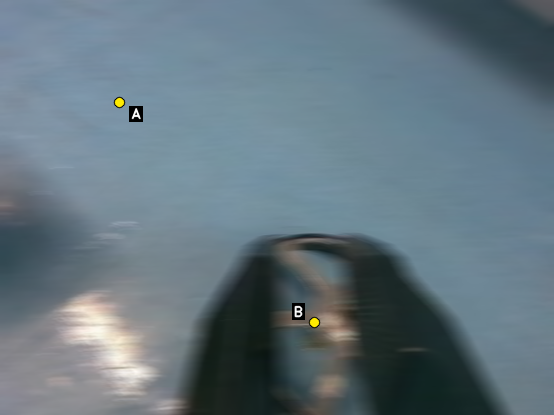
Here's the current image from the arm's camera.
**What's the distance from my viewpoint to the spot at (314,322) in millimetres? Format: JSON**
{"estimate_mm": 111}

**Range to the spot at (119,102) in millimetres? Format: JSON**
{"estimate_mm": 201}

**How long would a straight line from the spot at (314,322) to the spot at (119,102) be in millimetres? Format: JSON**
{"estimate_mm": 172}

